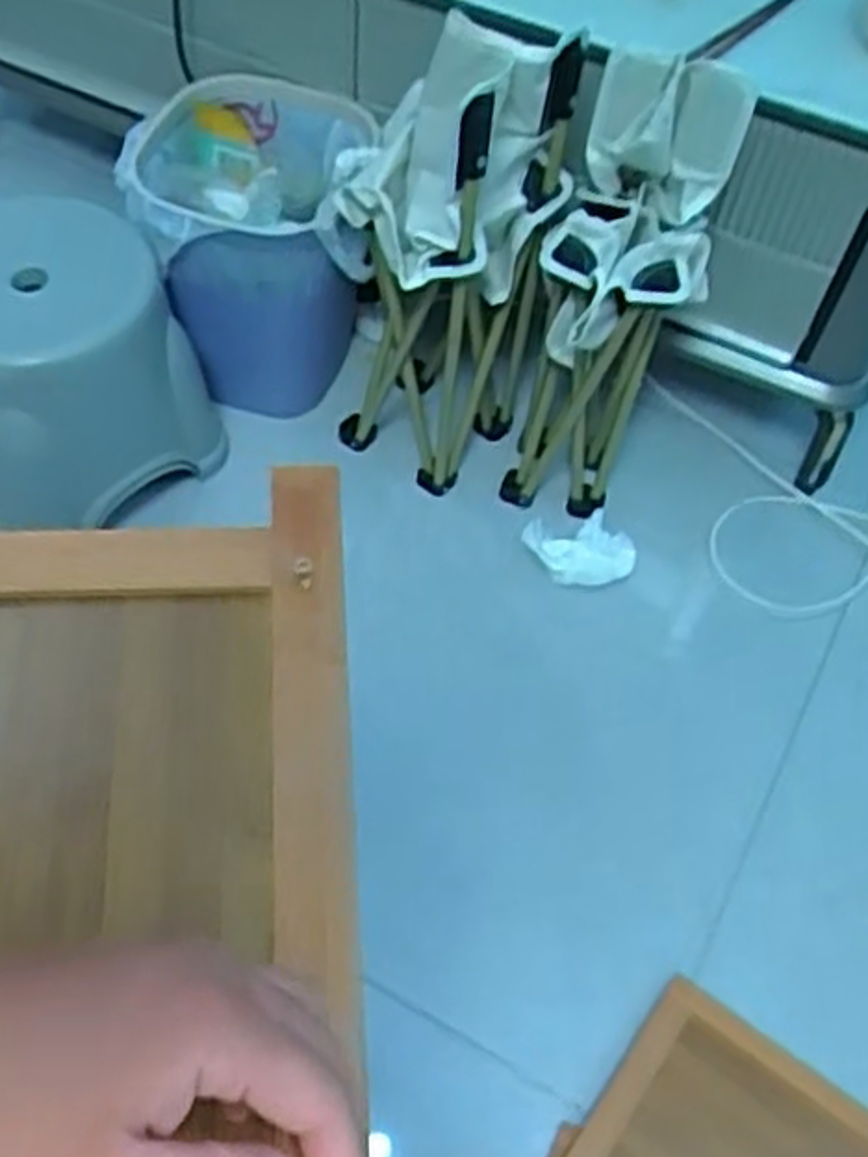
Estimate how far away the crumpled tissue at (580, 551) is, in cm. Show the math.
Edge pixels: (524, 545), (634, 545)
Physical span ≈ 12.4 cm
Span in pixels = 634 − 524 = 110 px
Focal length ≈ 1140 px
Distance from the camera = focal length × physical span / span in pixels = 1140 × 12.4 / 110 = 128.5 cm
